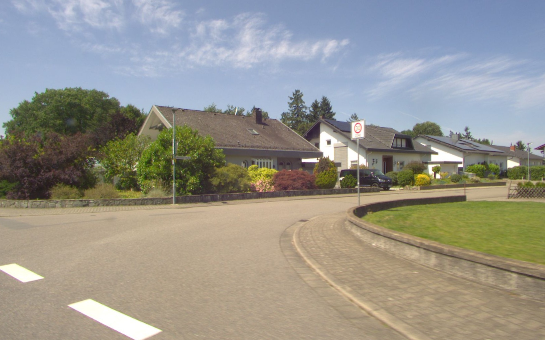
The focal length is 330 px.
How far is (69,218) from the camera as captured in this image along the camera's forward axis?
12.0 metres

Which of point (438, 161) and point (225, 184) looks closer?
point (225, 184)

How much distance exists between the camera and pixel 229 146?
2572cm

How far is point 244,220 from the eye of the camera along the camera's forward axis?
11.3 metres

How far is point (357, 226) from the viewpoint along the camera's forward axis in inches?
293

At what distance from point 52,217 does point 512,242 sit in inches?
570

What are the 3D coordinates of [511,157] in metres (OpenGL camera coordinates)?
(46.01, 2.23, -62.85)

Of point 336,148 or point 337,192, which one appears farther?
point 336,148

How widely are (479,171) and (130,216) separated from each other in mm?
50082

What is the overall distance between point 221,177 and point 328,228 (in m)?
12.7

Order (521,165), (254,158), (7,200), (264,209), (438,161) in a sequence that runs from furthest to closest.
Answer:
(521,165), (438,161), (254,158), (7,200), (264,209)

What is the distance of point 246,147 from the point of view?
2664cm

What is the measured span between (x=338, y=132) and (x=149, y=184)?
2513 centimetres

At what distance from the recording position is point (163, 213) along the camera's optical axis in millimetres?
13094

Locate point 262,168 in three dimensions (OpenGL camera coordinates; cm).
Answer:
(-80, 13, -2645)

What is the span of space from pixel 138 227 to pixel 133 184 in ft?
57.8

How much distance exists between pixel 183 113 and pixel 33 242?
74.8ft

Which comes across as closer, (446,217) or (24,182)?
(446,217)

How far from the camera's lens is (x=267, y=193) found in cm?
2129

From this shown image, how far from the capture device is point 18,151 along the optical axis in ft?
64.5

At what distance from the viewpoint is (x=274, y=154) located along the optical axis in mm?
28004

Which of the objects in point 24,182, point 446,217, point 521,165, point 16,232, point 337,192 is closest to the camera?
point 16,232

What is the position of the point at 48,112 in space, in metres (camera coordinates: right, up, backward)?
(-54.05, 13.46, -79.61)
